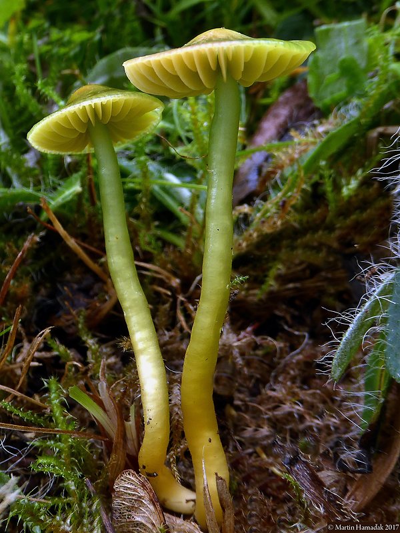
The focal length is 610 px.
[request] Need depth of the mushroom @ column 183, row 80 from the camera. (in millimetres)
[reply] 76
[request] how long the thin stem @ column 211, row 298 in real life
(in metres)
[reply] 0.055
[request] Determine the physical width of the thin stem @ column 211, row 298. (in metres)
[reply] 0.003
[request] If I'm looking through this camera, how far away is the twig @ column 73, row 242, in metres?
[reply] 0.092
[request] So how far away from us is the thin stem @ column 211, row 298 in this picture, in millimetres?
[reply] 75
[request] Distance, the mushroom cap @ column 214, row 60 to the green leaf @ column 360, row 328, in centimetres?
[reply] 3.6
